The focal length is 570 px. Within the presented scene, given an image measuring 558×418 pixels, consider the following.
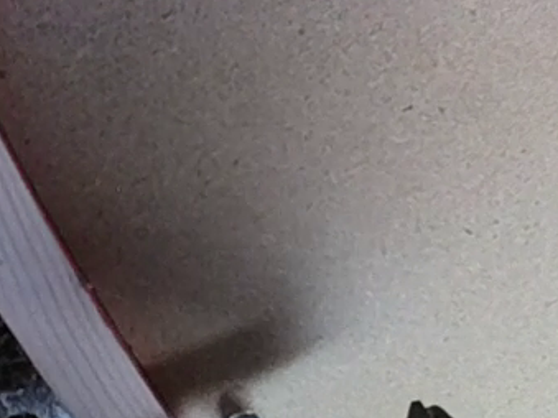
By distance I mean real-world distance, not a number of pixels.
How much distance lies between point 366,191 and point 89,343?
0.07m

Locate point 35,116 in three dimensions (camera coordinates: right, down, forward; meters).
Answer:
(-0.044, -0.016, 0.095)

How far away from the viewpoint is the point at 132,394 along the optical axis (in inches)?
3.92

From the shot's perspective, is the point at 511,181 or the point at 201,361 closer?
the point at 201,361

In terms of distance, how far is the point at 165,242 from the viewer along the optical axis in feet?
0.35

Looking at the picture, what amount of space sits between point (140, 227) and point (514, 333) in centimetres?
10.8

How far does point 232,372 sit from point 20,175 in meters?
0.06

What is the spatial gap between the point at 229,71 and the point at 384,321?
2.66 inches

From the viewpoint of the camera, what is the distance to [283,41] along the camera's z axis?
0.358ft

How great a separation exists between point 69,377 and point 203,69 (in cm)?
6.2

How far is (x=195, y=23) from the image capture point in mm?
102

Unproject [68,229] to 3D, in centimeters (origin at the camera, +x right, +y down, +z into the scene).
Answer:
(-3.9, 0.4, 10.1)

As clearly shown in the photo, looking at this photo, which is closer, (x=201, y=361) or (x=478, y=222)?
(x=201, y=361)

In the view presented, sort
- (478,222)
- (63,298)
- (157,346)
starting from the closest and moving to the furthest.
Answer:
(63,298) < (157,346) < (478,222)

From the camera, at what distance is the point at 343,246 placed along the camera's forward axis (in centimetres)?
12.2

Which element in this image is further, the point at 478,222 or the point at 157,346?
the point at 478,222

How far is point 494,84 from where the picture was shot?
0.433 feet

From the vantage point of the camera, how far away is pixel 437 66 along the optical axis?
124 mm

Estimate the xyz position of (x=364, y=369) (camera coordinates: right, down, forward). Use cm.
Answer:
(2.1, 3.8, 13.1)

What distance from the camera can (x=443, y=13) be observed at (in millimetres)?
123

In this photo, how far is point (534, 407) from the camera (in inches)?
6.38

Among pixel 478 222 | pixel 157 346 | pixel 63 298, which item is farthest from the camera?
pixel 478 222

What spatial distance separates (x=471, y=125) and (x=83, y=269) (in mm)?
94
